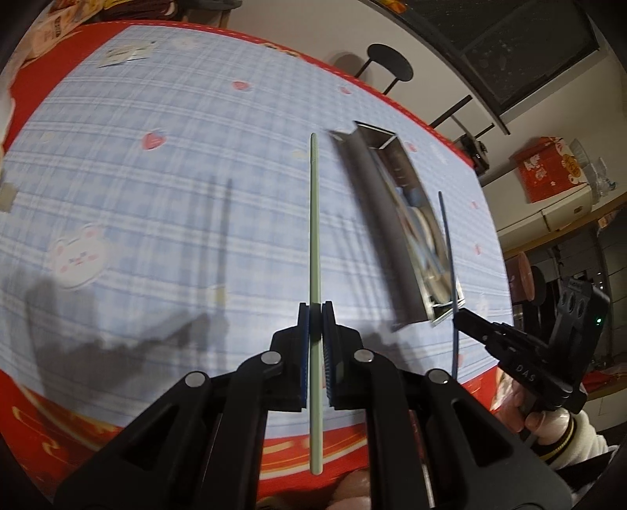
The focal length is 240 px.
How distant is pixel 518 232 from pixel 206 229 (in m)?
2.08

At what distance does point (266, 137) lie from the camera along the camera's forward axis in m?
0.27

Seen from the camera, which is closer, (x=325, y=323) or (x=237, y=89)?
(x=325, y=323)

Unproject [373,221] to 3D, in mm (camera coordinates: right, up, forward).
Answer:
(78, 39, 305)

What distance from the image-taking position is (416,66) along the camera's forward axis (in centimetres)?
93.4

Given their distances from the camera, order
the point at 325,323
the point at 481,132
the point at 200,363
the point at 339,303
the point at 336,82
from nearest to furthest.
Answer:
the point at 325,323
the point at 200,363
the point at 339,303
the point at 336,82
the point at 481,132

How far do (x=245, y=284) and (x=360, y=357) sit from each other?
146 mm

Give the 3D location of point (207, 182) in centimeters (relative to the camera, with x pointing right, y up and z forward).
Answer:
(-10.3, 6.8, 21.3)

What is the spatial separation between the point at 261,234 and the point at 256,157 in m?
0.09

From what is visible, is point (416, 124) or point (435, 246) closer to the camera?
point (435, 246)

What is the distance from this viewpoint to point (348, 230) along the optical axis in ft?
0.92

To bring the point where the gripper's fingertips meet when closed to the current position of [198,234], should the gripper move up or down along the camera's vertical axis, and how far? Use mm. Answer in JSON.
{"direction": "up", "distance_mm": 50}

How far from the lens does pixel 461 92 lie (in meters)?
1.03

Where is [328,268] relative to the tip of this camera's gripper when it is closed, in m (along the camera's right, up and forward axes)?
(0.015, 0.018, 0.118)

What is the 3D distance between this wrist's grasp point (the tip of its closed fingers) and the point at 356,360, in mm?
57

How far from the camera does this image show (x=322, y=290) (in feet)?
0.78

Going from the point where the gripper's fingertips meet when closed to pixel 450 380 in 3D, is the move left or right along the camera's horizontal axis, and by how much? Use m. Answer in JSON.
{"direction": "right", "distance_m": 0.045}

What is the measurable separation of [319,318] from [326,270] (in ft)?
0.43

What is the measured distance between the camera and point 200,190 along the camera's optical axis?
207 millimetres

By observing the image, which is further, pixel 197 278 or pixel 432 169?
pixel 432 169

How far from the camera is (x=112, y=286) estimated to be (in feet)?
0.47

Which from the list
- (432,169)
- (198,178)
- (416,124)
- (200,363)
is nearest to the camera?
(200,363)

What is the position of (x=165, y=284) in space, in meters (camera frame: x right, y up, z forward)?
(-0.119, -0.026, 0.167)

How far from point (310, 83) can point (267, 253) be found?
1.106 ft

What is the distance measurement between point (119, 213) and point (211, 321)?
0.420ft

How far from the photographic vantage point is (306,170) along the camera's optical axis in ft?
0.92

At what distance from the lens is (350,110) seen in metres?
0.39
